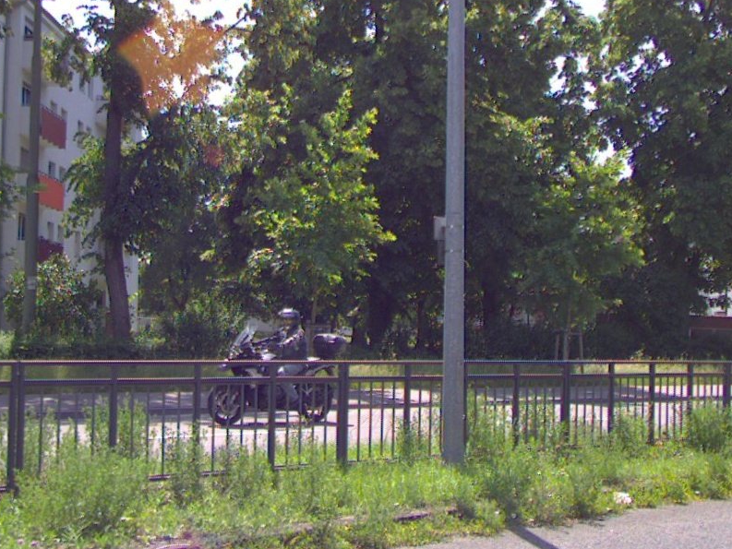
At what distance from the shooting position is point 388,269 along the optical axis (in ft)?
89.2

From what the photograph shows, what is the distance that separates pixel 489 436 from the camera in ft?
27.3

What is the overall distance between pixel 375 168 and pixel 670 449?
57.3 feet

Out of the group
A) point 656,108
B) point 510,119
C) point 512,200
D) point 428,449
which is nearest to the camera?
point 428,449

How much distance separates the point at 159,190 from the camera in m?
22.5

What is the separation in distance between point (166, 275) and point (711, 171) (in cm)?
4390

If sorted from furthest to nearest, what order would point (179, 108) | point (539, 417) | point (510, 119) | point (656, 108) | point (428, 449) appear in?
point (656, 108), point (510, 119), point (179, 108), point (539, 417), point (428, 449)

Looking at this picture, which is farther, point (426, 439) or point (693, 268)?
point (693, 268)

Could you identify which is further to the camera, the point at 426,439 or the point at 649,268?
the point at 649,268

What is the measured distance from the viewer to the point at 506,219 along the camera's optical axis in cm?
2753

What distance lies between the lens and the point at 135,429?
24.3ft

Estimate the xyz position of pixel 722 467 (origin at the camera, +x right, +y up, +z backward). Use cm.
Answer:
(322, -171, -899)

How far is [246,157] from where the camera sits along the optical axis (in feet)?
83.6

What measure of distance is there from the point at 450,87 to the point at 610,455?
131 inches

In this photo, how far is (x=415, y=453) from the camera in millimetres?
7683

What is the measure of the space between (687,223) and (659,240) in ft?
14.5

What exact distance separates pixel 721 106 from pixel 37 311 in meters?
29.0

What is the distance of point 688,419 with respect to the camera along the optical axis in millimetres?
10266

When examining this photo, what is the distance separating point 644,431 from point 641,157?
2936cm

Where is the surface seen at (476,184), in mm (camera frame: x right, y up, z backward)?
(3025, 2431, -26633)

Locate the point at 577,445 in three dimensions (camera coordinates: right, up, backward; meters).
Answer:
(1.79, -1.43, -8.27)

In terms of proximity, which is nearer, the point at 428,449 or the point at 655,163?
the point at 428,449

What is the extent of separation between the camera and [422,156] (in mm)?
25222
